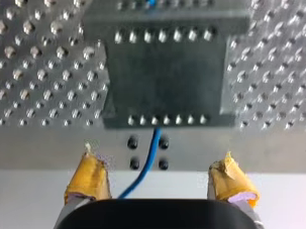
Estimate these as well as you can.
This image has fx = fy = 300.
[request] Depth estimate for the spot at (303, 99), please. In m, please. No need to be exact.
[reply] 0.26
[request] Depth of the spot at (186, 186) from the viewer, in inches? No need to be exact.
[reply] 13
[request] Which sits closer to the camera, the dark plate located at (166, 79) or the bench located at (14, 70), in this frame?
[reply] dark plate
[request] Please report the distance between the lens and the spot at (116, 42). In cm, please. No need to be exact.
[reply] 9
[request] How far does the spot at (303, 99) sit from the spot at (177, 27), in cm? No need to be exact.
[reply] 21
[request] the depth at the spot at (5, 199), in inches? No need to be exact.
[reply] 14
